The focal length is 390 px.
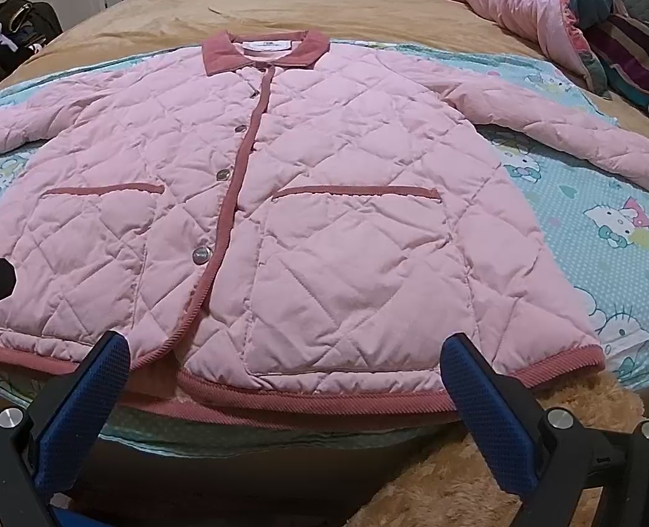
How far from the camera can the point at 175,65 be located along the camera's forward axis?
1.667 ft

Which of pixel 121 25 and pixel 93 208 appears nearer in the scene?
pixel 93 208

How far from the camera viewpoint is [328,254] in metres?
0.265

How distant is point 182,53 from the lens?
21.97 inches

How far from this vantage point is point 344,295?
24.2cm

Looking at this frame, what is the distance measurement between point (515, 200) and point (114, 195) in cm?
34.5

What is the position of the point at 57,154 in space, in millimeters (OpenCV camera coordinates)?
(-291, -115, 332)

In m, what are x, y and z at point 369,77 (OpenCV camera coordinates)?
(0.064, -0.246, 0.467)

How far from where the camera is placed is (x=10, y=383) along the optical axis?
210mm

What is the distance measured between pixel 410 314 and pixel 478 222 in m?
0.107

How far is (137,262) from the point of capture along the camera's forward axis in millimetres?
241

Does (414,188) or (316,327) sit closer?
(316,327)

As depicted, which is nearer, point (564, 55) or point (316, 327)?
point (316, 327)

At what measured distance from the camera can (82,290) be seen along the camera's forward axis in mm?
218

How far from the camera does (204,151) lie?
0.341 meters

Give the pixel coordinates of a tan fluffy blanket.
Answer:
[445, 526]

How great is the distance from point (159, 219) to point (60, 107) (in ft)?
1.216

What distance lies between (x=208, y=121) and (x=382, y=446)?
356mm
